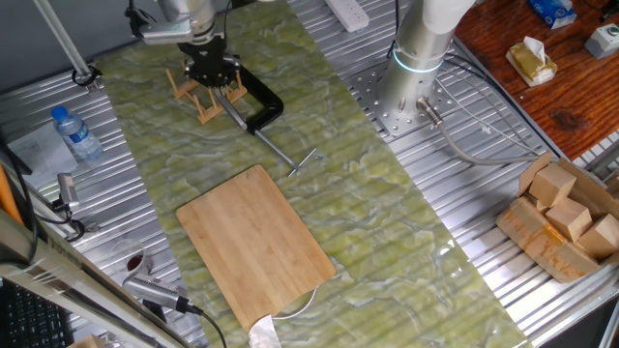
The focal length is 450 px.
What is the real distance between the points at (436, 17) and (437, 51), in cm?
11.5
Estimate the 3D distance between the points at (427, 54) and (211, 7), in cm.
50.8
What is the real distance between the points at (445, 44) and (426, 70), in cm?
7.8
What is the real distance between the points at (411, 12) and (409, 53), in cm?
10.0
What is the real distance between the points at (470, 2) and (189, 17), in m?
0.561
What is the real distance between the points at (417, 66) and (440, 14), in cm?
16.7
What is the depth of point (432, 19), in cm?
93.2
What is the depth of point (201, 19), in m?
0.781
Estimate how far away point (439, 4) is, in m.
0.890
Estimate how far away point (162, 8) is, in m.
0.760
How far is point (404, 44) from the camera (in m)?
1.039
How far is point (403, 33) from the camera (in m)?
1.025
